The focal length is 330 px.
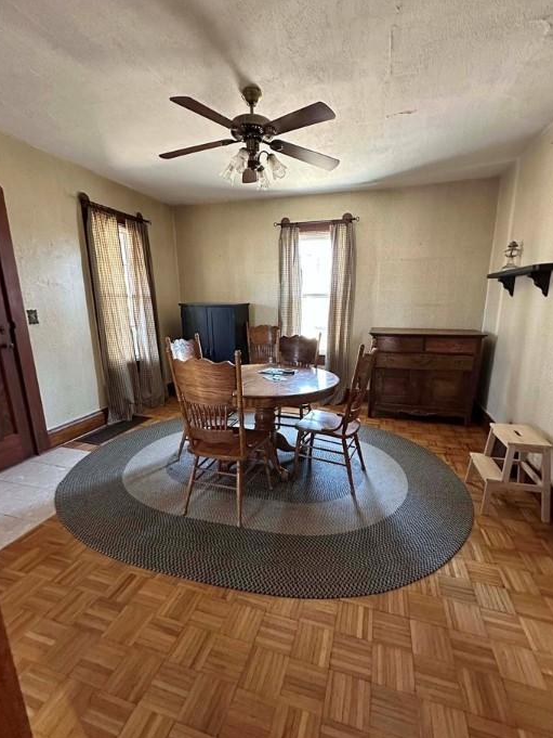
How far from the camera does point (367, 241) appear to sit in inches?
155

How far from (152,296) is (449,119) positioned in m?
3.33

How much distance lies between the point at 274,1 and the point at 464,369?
3.11 meters

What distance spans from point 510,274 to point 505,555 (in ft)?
6.46

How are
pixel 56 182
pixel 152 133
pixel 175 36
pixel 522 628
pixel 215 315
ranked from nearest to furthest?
pixel 522 628 → pixel 175 36 → pixel 152 133 → pixel 56 182 → pixel 215 315

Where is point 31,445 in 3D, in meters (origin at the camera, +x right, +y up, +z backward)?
(-2.07, -0.66, -2.85)

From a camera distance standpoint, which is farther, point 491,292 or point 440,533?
point 491,292

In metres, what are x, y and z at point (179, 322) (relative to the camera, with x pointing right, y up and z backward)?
(-1.38, 0.65, -4.79)

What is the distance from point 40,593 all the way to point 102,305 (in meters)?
2.61

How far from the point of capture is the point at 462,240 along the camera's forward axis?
12.0ft

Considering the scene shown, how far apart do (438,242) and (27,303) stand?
4.07m

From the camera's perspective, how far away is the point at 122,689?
3.74ft

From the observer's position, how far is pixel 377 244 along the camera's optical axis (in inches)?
155

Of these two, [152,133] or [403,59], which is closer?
[403,59]

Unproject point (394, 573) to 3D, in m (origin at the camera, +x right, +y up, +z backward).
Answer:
(0.58, -1.01, -1.60)

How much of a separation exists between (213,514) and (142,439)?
4.71ft

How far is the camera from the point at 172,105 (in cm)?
216

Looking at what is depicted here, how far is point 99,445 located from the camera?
305 centimetres

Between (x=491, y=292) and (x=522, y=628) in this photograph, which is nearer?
(x=522, y=628)

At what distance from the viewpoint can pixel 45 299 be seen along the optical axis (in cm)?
296

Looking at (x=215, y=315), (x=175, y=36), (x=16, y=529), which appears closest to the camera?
(x=175, y=36)

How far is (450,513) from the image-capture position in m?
2.04

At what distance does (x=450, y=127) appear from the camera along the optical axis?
8.00 feet
